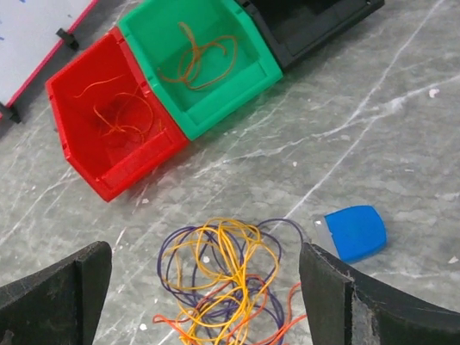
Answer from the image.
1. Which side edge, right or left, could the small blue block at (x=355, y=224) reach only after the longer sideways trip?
left
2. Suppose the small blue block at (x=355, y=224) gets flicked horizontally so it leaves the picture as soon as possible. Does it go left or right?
right
